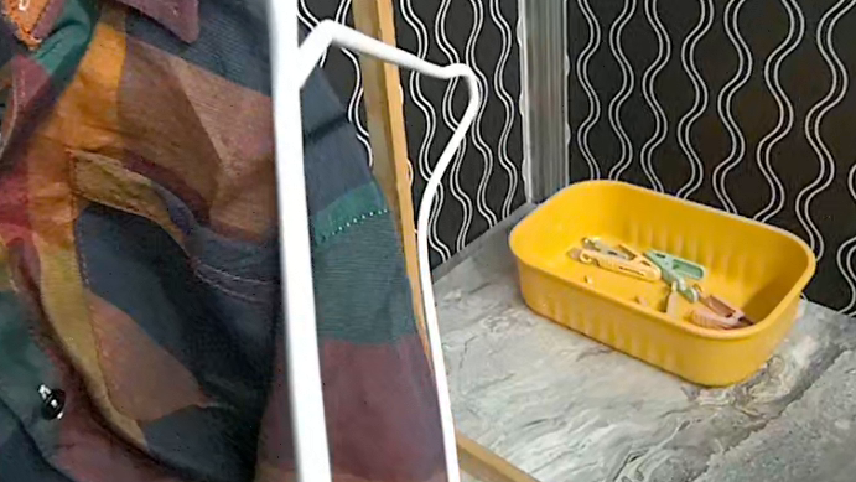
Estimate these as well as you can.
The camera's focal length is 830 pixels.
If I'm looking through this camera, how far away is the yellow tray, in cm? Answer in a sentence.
In this image, the depth of the yellow tray is roughly 75.2 cm.
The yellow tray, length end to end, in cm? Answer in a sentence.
At its longest, the yellow tray measures roughly 25.7 cm.
